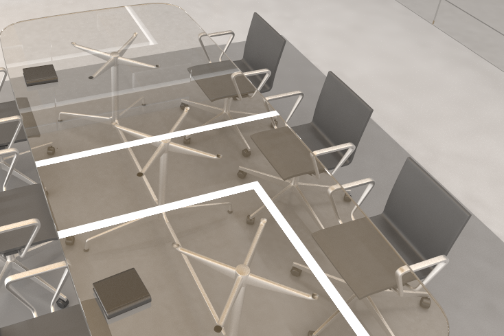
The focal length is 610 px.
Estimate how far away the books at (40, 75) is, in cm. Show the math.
Edges: (24, 77), (56, 72)
Actual size ≈ 19.2 cm
Size in the image = √((56 - 24)² + (77 - 72)²) = 32 px
Distance from the camera = focal length × actual size / size in the image = 610 × 19.2 / 32 = 366.0 cm
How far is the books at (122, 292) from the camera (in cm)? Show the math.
Edges: (99, 304), (145, 286)
Actual size ≈ 19.4 cm
Size in the image = √((145 - 99)² + (304 - 286)²) = 49 px
Distance from the camera = focal length × actual size / size in the image = 610 × 19.4 / 49 = 241.5 cm
